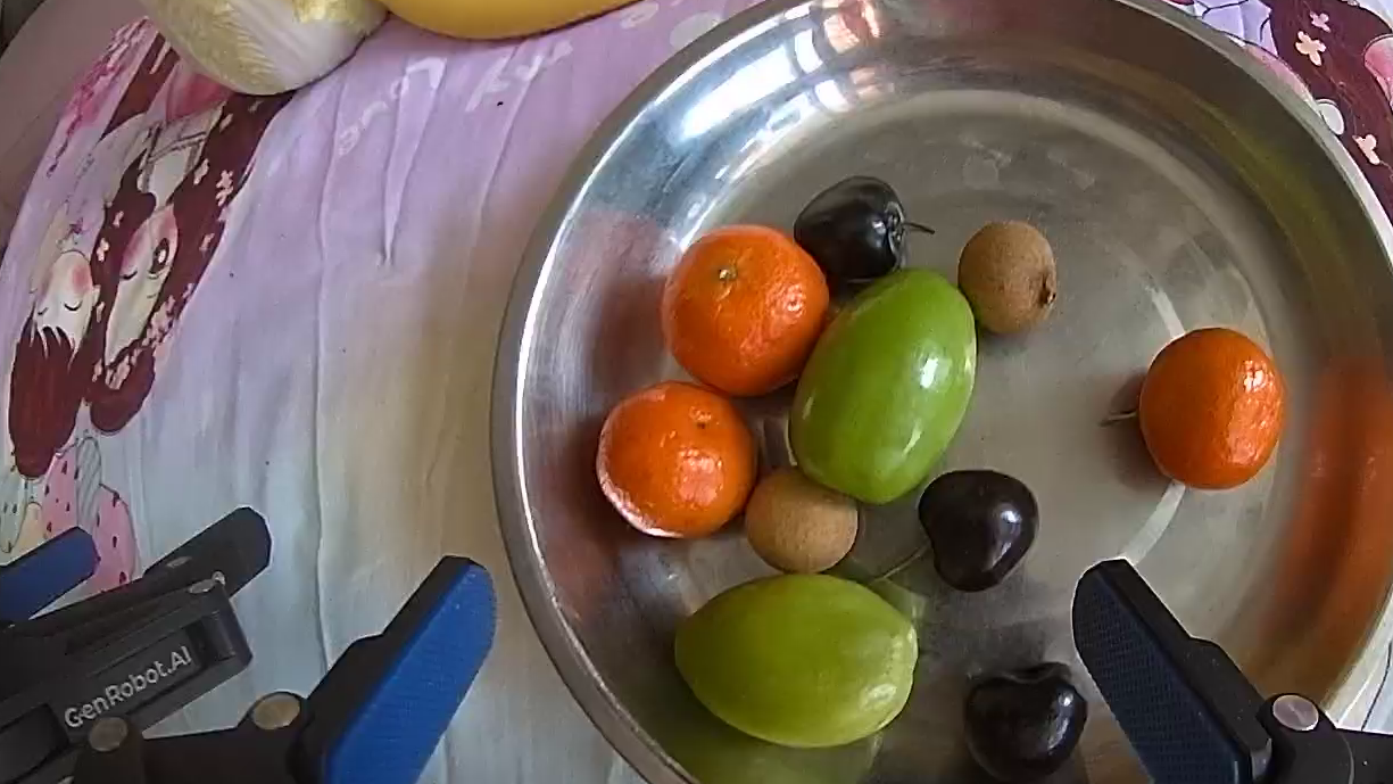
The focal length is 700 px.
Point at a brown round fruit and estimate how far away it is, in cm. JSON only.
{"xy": [1008, 261], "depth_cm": 15.5}
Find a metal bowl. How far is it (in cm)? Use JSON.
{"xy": [1185, 183], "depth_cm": 17.4}
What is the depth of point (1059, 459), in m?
0.17
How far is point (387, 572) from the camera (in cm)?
18.5
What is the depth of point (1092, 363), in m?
0.17
